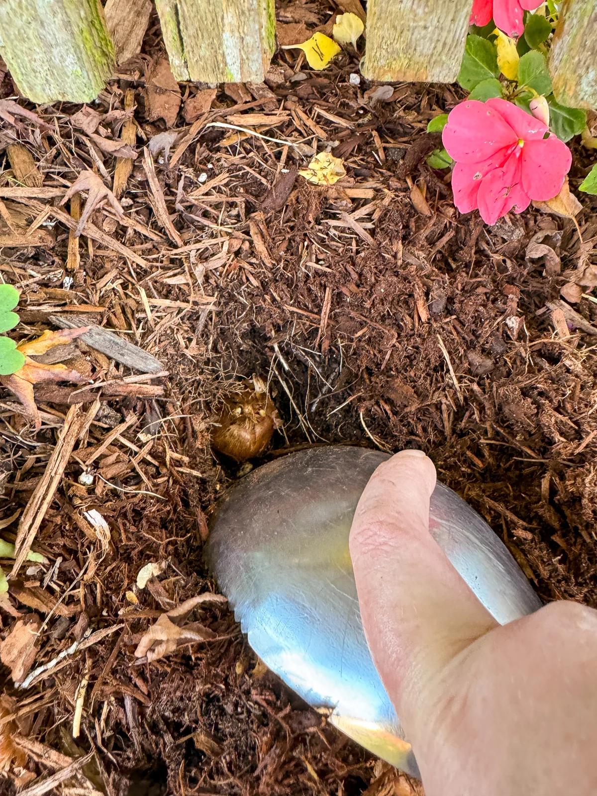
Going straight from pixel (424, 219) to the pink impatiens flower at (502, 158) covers 4.9 centimetres.
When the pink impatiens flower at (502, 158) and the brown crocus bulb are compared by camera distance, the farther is the brown crocus bulb.
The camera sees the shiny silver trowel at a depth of 20.3 centimetres.
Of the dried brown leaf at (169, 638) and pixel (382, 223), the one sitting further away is pixel (382, 223).
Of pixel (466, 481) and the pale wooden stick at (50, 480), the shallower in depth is the pale wooden stick at (50, 480).
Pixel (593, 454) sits 23.9 centimetres from the camera.
